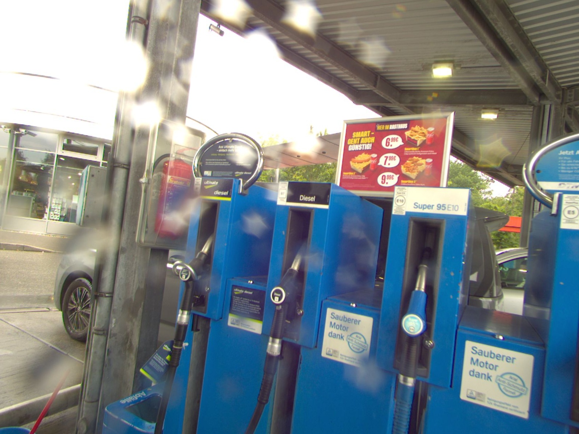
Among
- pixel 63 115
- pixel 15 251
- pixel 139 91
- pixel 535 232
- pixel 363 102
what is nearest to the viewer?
pixel 535 232

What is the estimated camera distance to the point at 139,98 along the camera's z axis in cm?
203

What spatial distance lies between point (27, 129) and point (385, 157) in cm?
1534

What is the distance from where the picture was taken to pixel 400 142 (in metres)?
1.28

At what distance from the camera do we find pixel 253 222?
4.59ft

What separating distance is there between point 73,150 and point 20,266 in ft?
34.5

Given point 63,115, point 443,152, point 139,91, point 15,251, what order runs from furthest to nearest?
point 63,115
point 15,251
point 139,91
point 443,152

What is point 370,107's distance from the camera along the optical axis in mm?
1463

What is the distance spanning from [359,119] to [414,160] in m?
0.24

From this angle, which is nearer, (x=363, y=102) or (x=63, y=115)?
(x=363, y=102)

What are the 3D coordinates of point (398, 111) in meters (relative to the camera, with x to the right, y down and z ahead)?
(0.36, -0.34, 1.21)

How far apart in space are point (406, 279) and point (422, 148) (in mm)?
1229

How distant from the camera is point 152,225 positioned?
1.83 m

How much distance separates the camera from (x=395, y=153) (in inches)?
51.7

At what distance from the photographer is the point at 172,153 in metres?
1.90

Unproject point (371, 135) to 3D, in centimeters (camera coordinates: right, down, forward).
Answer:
(29, -28, 130)

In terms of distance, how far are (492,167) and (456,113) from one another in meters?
15.3

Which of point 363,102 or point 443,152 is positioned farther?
point 363,102

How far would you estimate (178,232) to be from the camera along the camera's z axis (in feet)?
5.88

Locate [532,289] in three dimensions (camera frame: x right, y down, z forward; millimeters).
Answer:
(895, 259, 1335)

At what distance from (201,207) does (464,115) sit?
111 cm

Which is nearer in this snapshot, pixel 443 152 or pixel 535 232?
pixel 535 232

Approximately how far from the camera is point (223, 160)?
4.55 ft
